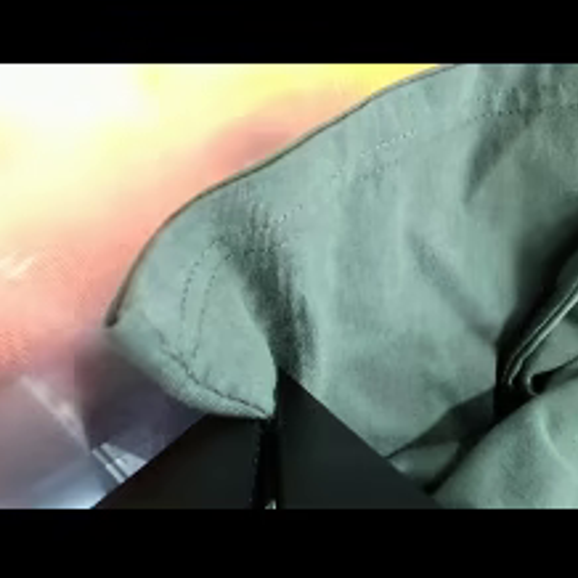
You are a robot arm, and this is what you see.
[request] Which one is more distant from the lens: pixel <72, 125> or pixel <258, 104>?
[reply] pixel <258, 104>
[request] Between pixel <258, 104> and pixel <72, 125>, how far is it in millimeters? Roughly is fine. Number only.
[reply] 53
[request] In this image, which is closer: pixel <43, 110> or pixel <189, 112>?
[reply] pixel <43, 110>
